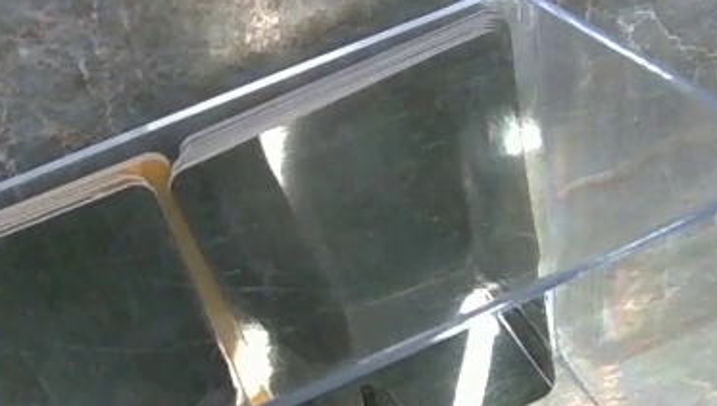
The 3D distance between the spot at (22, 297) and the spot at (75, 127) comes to 0.029 m.
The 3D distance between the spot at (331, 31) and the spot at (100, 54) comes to 0.034 m.
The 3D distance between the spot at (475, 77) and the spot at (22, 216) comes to 0.075 m.
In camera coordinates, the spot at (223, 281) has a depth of 0.138 m.
